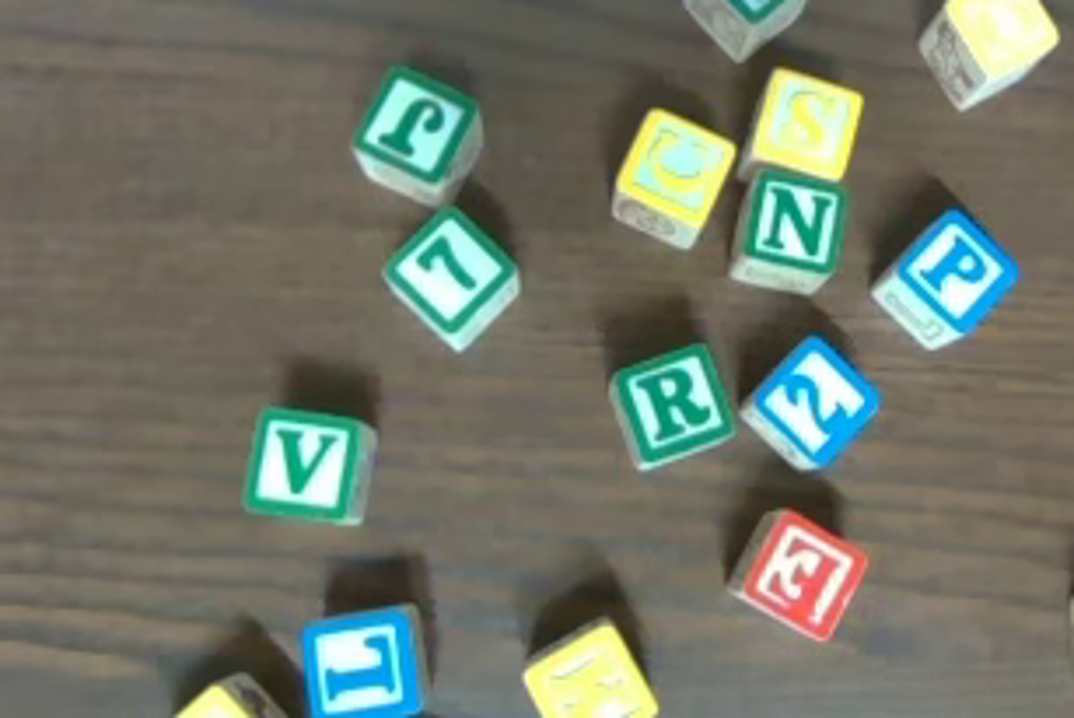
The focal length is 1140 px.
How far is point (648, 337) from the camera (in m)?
0.375
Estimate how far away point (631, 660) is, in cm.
33.2
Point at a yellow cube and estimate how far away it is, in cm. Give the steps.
Pixel: (585, 684)
Opposite edges: (540, 717), (635, 664)
Size in the image = √((635 - 540)² + (717 - 664)²) = 109 px
True size ≈ 3.1 cm
Distance = focal length × true size / size in the image = 1140 × 3.1 / 109 = 32.4 cm
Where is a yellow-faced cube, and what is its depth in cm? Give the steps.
Pixel: (813, 110)
Opposite edges: (758, 121), (852, 147)
Size in the image = √((852 - 758)² + (147 - 121)²) = 98 px
True size ≈ 3.1 cm
Distance = focal length × true size / size in the image = 1140 × 3.1 / 98 = 36.1 cm
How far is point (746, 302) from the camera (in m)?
0.380
